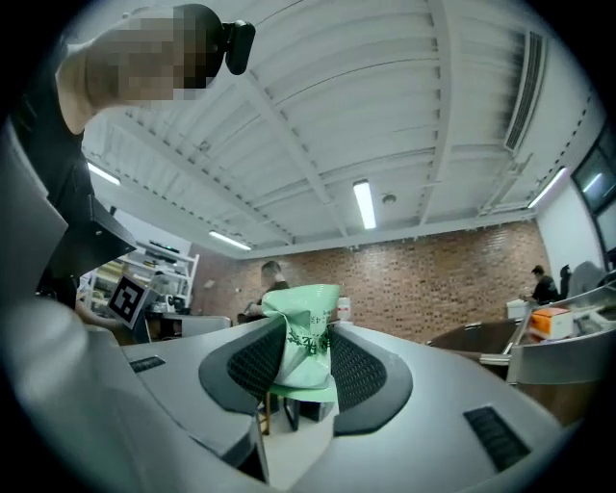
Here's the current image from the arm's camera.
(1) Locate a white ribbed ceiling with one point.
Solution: [385, 126]
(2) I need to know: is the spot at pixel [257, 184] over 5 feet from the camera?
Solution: Yep
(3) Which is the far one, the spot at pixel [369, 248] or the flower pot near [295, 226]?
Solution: I can't find the flower pot in this picture.
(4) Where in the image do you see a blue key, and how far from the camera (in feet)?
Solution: I can't spot any blue key.
